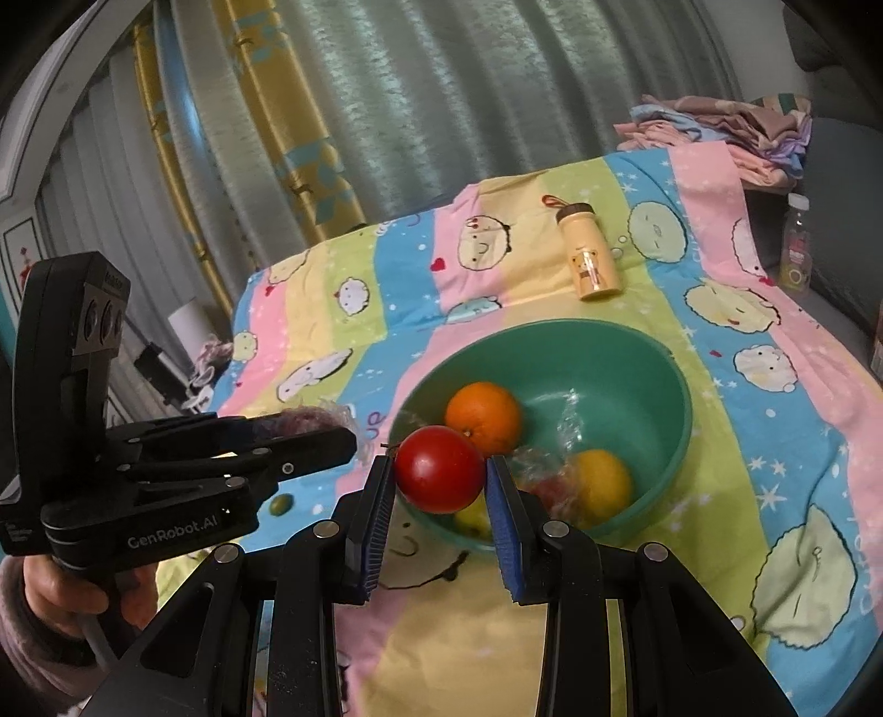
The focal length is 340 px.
**If someone who confuses left with right were asked to point at the object on the right here, which would they point at, the yellow fruit located at 601,486 or the bare red tomato located at 440,469?**
the bare red tomato

**Which of the yellow fruit located at 601,486 or the bare red tomato located at 440,469 could the wrist camera touch with a shorter straight move?**
the bare red tomato

**Considering only the orange located at 484,416 and the bare red tomato located at 440,469, is the bare red tomato located at 440,469 in the foreground or the background?**
the foreground

**If the frame were rotated by two half-turns, where would the yellow fruit located at 601,486 sit relative to the bare red tomato located at 440,469, left or right?**
right

**If the yellow fruit located at 601,486 and the orange located at 484,416 were towed in a line straight toward the camera, would the orange located at 484,416 be in front?**
no

